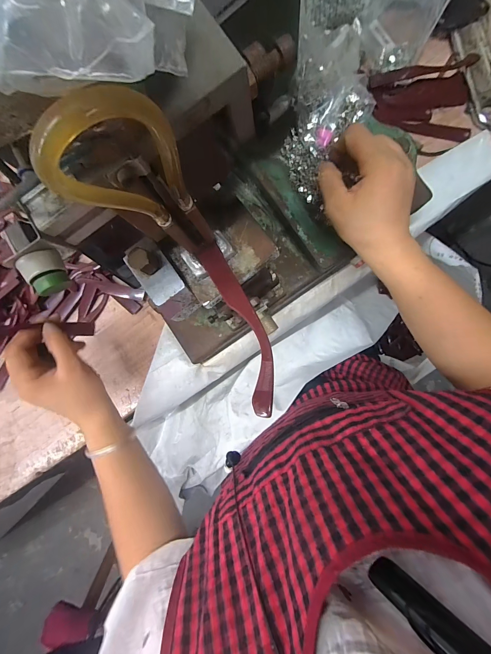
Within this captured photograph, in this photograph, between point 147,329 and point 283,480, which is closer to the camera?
point 283,480

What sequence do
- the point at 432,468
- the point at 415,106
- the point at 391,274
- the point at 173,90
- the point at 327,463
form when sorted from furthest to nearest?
1. the point at 415,106
2. the point at 391,274
3. the point at 327,463
4. the point at 432,468
5. the point at 173,90

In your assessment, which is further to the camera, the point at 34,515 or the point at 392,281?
the point at 34,515

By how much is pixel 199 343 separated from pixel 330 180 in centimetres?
25.8

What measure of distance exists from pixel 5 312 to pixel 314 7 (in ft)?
2.295

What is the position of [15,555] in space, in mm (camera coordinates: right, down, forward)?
(-1293, 1290, 1611)

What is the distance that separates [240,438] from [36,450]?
360 mm

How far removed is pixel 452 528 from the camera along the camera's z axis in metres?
0.169

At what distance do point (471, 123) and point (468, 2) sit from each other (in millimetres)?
186

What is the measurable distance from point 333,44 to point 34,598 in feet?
8.951

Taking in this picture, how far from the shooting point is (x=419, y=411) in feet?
0.809

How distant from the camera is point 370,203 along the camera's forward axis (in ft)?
0.905

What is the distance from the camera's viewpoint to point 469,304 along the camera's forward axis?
1.020 ft

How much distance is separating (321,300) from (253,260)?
23.0 centimetres

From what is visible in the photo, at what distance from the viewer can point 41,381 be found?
0.321 metres

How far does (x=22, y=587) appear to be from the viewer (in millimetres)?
1647

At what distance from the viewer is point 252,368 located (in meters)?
0.512

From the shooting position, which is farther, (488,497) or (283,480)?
(283,480)

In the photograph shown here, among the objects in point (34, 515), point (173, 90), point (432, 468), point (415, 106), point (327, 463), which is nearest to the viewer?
point (173, 90)

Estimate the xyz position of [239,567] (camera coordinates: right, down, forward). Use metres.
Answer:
(-0.005, 0.190, 0.226)

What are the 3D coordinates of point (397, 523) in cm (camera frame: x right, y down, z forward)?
(9.4, 12.1, 17.7)

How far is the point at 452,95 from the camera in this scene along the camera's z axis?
452 mm

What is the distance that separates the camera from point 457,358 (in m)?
0.320
